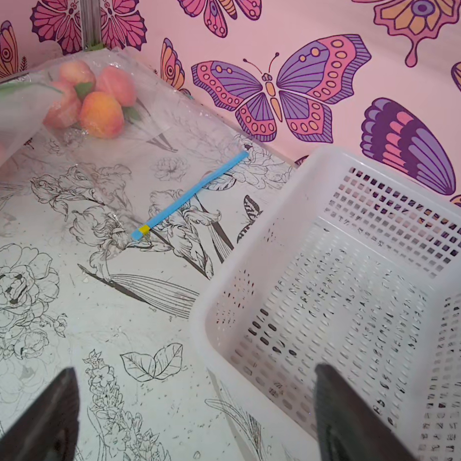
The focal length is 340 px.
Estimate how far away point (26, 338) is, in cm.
35.1
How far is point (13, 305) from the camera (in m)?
0.37
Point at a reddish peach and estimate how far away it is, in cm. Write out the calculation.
Pixel: (63, 117)
Opposite edges: (59, 128), (68, 83)
Size in pixels = √((68 − 59)² + (128 − 83)²) = 46 px
Physical size ≈ 6.9 cm
Depth = focal length × physical size ÷ size in pixels = 340 × 6.9 ÷ 46 = 51.0 cm
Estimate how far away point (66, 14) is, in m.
0.75
